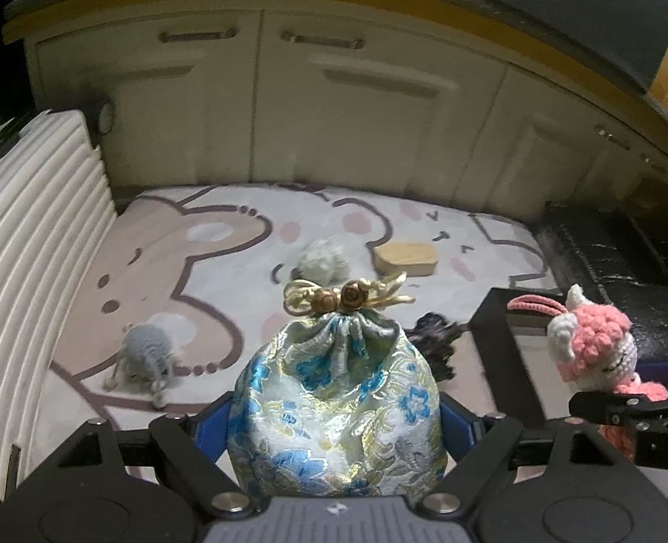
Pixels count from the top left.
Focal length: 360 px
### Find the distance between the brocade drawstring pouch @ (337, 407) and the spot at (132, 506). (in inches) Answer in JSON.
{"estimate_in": 3.2}

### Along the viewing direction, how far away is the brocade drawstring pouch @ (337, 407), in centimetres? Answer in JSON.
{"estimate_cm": 11.7}

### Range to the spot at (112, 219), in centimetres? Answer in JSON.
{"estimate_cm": 48.0}

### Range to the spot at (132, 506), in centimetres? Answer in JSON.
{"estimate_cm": 4.7}

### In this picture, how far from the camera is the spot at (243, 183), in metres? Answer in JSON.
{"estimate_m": 0.557}

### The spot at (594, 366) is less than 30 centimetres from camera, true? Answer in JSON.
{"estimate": true}

